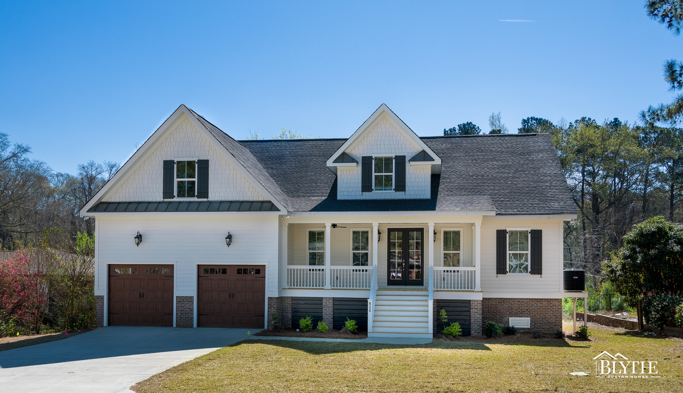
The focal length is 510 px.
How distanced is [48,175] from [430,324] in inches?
1343

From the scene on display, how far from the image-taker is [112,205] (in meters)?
16.3

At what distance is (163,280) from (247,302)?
9.26ft

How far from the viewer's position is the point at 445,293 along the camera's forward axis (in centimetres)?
1545

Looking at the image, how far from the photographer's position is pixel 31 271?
1683 centimetres

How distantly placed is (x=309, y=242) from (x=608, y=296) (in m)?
13.1

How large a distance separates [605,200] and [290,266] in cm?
2752

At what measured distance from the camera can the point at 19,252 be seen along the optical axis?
16.7 meters

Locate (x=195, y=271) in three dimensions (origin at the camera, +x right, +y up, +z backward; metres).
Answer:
(-4.60, -2.37, -16.14)

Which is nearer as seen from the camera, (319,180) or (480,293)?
(480,293)

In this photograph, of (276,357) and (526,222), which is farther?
(526,222)

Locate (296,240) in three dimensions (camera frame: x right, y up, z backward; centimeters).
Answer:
(-155, -154, -1783)

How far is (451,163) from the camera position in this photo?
19375 mm

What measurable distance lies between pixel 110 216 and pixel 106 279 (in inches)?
78.6

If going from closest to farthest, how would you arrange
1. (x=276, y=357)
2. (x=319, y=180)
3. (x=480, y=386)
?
(x=480, y=386), (x=276, y=357), (x=319, y=180)

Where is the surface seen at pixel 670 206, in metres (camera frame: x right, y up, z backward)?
(22.46, -0.66, -34.94)

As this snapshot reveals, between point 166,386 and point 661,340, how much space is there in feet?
42.1

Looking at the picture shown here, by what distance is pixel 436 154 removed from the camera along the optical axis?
1708 cm

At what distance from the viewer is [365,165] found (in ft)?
57.9

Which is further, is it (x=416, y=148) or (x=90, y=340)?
(x=416, y=148)

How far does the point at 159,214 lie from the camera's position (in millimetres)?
15922

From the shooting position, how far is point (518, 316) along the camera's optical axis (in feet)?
52.5

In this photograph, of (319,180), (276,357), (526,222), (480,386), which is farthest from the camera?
(319,180)
